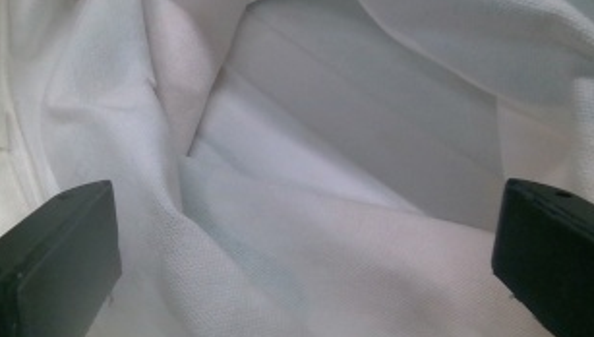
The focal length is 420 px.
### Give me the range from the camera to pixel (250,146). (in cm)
I'd say 16.8 cm.

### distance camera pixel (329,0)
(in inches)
Depth: 8.0 in.

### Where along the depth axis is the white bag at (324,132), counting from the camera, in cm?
The white bag at (324,132) sits about 16.8 cm away.

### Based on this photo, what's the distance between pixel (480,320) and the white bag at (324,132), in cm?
roughly 8.4 cm

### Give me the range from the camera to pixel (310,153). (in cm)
16.5 cm or so.

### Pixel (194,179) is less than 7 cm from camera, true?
no

